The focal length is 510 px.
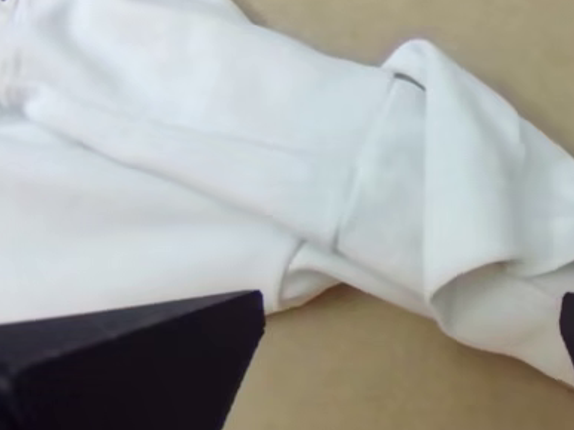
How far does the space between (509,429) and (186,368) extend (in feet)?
0.417

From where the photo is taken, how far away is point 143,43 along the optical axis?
18.1 cm

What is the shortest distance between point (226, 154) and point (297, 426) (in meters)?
0.094

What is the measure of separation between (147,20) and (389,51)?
0.100m

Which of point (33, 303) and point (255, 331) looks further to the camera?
point (33, 303)

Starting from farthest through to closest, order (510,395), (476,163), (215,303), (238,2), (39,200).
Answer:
(238,2) → (39,200) → (510,395) → (476,163) → (215,303)

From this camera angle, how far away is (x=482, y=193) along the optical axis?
0.130 meters

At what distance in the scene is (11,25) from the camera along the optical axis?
21.0cm

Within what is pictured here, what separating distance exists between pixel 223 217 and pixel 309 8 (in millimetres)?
110

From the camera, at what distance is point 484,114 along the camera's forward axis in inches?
5.70

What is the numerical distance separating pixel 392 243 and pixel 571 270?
2.08 inches

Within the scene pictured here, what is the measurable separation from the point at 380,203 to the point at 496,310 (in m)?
0.045

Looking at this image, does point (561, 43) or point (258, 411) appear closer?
point (258, 411)

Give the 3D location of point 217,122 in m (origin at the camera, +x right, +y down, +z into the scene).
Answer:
(-0.024, -0.030, 0.165)

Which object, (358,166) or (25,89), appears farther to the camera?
(25,89)

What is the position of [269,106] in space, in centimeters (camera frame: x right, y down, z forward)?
(-0.6, -3.5, 16.2)

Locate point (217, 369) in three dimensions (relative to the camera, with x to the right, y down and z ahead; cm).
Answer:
(-1.4, 2.9, 9.2)

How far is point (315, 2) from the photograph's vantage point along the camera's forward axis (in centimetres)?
21.5

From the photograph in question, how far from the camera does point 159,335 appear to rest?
7.5 cm

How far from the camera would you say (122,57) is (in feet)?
0.604

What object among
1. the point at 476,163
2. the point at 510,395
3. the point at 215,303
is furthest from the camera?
the point at 510,395

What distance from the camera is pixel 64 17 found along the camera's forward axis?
0.202 metres

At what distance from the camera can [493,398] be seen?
0.520 feet
